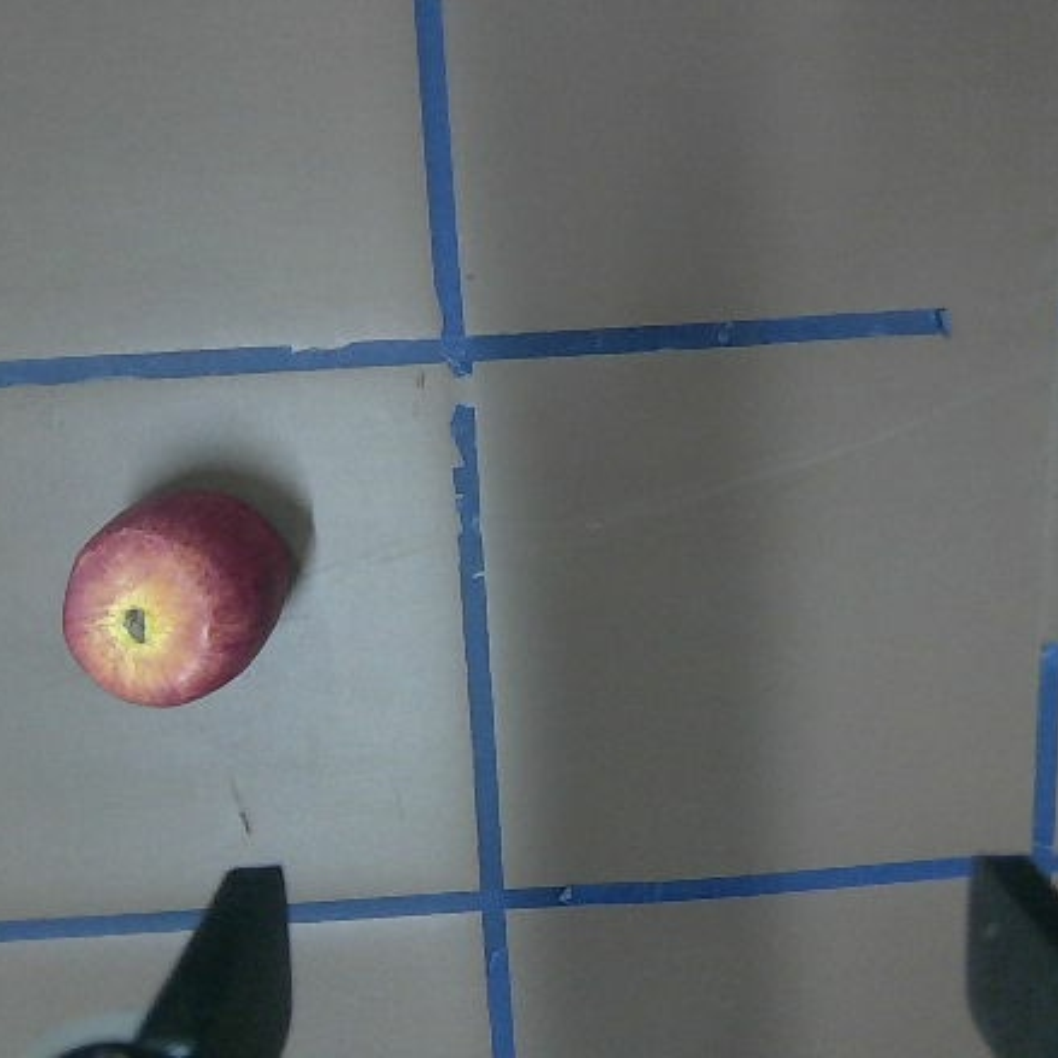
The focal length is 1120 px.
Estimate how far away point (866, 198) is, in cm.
42.4
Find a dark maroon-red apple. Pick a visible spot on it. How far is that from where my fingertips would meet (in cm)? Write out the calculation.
Where the fingertips would meet: at (620, 884), depth ≈ 16.0 cm
Dark maroon-red apple: at (177, 586), depth ≈ 38.4 cm
Ahead = object depth - fingertip depth = 38.4 - 16.0 = 22.4 cm
Right of the fingertips ≈ -13.5 cm
Down from the fingertips ≈ -2.2 cm
Straight-line distance = √(ahead² + right² + down²) = √(22.4² + (-13.5)² + (-2.2)²) = 26.2 cm
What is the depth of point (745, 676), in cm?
46.6
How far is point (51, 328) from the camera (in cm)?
42.6
